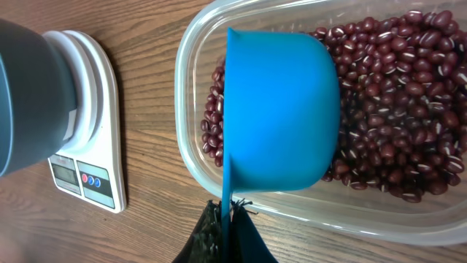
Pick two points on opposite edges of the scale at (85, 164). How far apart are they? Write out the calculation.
Real size ≈ 21.8 cm
Opposite edges: (75, 31), (89, 202)
Apparent size = √((89 - 75)² + (202 - 31)²) = 172 px
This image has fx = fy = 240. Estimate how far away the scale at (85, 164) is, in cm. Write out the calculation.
Distance = focal length × real size / apparent size = 240 × 21.8 / 172 = 30.4 cm
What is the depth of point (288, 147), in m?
0.10
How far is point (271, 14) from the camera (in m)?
0.13
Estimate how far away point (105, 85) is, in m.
0.26
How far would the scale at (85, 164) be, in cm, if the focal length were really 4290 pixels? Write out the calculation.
Distance = focal length × real size / apparent size = 4290 × 21.8 / 172 = 543.7 cm
